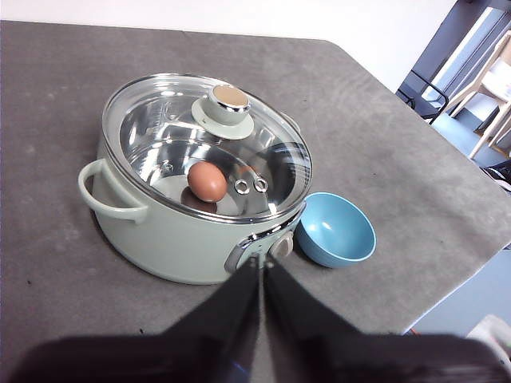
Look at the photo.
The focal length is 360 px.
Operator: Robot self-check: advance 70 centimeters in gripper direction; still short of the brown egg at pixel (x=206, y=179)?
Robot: No.
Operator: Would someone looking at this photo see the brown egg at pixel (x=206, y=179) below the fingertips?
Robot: No.
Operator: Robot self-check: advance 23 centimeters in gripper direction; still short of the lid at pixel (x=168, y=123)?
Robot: Yes.
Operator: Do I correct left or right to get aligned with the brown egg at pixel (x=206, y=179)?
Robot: left
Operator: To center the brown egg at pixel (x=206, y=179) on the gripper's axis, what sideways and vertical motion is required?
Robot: 6.7 centimeters to the left, 6.8 centimeters down.
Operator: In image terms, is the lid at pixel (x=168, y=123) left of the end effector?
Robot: Yes.
